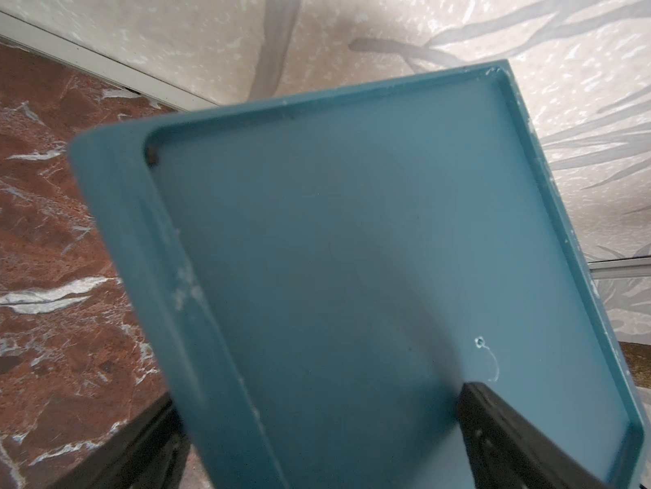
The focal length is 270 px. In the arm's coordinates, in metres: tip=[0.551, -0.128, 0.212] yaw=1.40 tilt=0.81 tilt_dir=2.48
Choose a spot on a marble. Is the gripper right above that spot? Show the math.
Marble: pixel (47, 365)
Where the gripper would land: (326, 398)
Offset right in the image ≈ -0.138 m
Offset up in the image ≈ -0.011 m, ignoring height (the point only appears above the landing spot because of the viewpoint)
Image right, in the arm's axes = (cos(yaw), sin(yaw)) = (cos(1.40), sin(1.40)) = (0.170, 0.985)
Image up, in the arm's axes = (-sin(yaw), cos(yaw)) = (-0.985, 0.170)
Move = offset right × image right + offset up × image up = -0.138 × (0.170, 0.985) + (-0.011) × (-0.985, 0.170) = (-0.013, -0.138) m
Target = tip + move = (0.551, -0.128) + (-0.013, -0.138) = (0.538, -0.266) m
Distance to move = √((-0.013)² + (-0.138)²) = 0.139 m
Lined up (within 0.02 m)? 0.139 ≥ 0.02, so no
